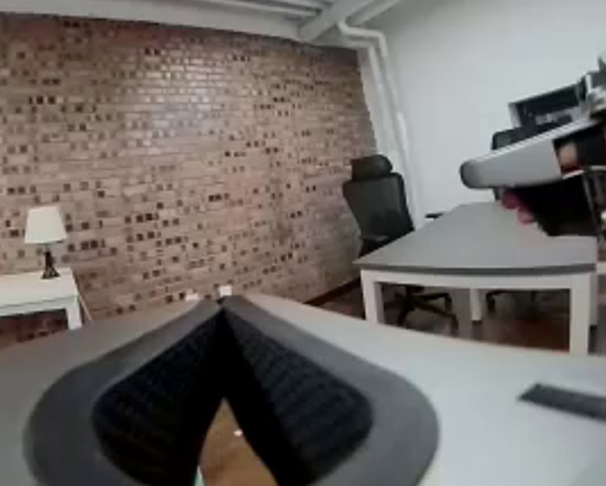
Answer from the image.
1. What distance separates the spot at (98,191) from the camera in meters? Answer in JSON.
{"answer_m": 1.76}
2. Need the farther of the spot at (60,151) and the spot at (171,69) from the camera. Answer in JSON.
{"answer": "spot at (171,69)"}
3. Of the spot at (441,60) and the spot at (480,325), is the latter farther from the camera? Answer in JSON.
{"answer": false}
